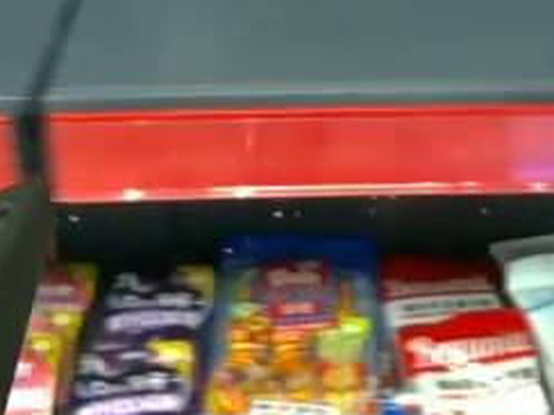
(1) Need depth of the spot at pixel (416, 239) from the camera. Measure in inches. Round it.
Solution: 31
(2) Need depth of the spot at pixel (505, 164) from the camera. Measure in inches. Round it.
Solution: 13
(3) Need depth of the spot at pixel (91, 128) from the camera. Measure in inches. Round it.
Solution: 13
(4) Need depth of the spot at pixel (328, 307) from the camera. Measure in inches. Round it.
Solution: 28
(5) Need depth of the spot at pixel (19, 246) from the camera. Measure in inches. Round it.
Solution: 4
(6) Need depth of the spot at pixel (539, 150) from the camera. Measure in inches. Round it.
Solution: 13
